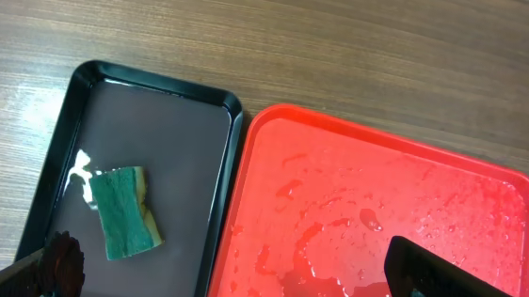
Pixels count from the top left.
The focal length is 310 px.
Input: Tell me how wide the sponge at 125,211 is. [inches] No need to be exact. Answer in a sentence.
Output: The width of the sponge at 125,211 is 2 inches.
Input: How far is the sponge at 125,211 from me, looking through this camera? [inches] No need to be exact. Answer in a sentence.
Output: From the lens, the sponge at 125,211 is about 12 inches away.
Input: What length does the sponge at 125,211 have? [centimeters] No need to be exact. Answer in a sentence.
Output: End to end, the sponge at 125,211 spans about 9 centimeters.
